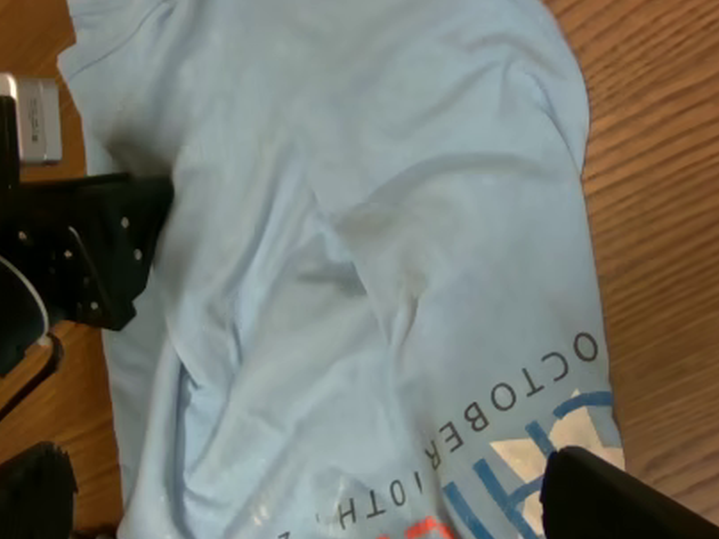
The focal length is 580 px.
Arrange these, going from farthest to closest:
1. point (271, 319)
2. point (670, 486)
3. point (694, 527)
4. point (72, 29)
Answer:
point (72, 29) → point (271, 319) → point (670, 486) → point (694, 527)

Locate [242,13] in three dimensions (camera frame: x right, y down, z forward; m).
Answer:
(-0.074, -0.162, 0.356)

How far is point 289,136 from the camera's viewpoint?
352mm

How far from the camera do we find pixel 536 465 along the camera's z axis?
1.042 feet

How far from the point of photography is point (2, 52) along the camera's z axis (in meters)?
0.407

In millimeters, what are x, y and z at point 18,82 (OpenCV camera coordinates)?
(-156, -86, 249)

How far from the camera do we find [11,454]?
1.369 feet

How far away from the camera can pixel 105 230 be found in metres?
0.278

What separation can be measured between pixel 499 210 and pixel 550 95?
6.6 centimetres

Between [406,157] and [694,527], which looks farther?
[406,157]

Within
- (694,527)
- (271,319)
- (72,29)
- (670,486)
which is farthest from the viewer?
(72,29)

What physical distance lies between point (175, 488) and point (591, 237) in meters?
0.304

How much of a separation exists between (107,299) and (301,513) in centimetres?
18.1

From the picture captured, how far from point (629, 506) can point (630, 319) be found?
0.257 meters

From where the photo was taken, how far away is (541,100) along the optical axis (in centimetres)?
31.6

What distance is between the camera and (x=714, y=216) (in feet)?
0.978

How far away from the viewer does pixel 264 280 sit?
36.0cm

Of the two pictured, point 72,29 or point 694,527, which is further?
point 72,29

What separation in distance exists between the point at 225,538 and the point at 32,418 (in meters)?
0.173

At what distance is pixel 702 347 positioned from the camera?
0.302 meters

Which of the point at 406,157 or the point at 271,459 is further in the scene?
the point at 271,459

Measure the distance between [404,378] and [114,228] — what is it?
0.181 metres

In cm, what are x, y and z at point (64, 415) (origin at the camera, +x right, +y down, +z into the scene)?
(-21.5, 10.7, 40.3)
